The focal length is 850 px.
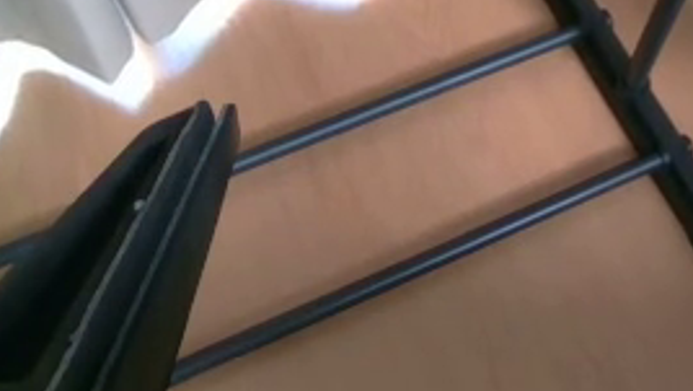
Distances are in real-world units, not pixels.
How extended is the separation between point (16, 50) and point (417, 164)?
1.328 feet

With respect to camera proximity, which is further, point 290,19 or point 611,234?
point 290,19

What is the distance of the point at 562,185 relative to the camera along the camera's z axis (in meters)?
0.801

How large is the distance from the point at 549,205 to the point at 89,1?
1.470 feet

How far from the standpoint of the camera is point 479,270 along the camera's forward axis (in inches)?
30.49

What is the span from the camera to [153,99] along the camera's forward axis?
87.8 centimetres

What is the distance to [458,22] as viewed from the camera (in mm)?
887

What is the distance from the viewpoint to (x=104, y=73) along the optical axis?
0.847 meters

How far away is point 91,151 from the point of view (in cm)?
85.7

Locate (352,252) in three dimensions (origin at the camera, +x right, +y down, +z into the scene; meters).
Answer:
(0.008, 0.051, 0.792)

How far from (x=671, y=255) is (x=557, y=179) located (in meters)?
0.129

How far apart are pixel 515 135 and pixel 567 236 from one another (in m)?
0.116

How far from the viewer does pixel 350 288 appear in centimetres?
76.6

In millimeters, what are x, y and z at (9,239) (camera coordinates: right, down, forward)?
(-303, 38, 826)

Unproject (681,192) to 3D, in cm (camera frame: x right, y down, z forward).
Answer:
(31.6, -0.3, 76.6)

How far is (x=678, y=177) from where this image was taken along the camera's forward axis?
0.765 m

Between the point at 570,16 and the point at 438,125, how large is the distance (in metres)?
0.186

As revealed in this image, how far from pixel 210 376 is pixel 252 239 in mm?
128

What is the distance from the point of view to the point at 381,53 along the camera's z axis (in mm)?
879
